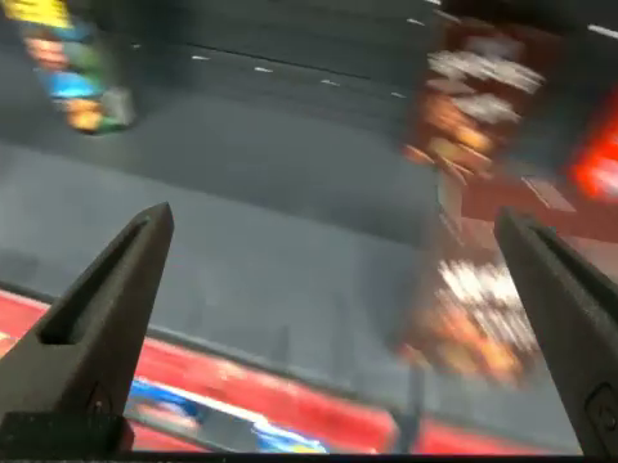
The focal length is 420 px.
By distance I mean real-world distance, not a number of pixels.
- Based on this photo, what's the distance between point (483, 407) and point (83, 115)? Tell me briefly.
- The straight-line distance between point (483, 407) and point (83, 115) is 43.2 centimetres.
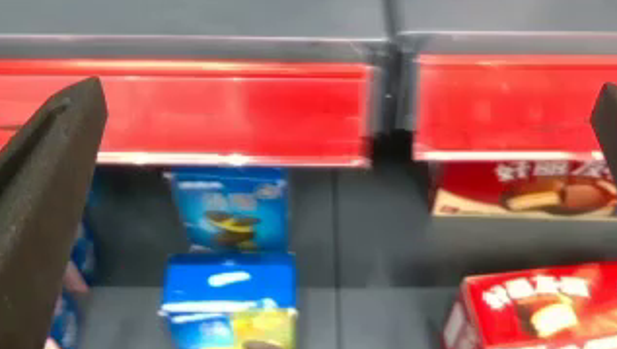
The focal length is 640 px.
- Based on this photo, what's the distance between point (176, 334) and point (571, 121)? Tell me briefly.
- The straight-line distance between point (176, 334) and point (571, 121) is 37.8 centimetres.
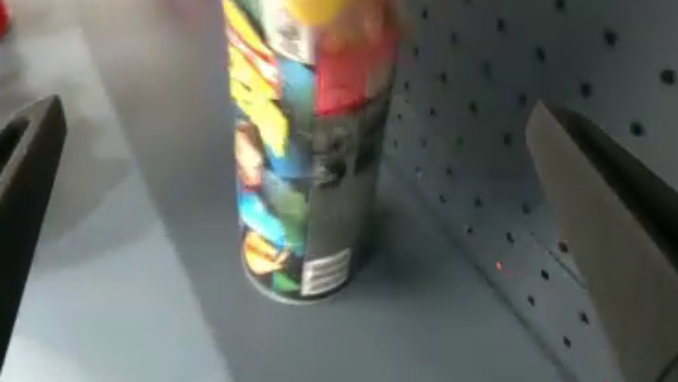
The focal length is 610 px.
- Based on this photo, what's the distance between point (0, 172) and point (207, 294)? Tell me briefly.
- The straight-line distance between point (0, 172) and point (207, 294) is 25.2 centimetres.
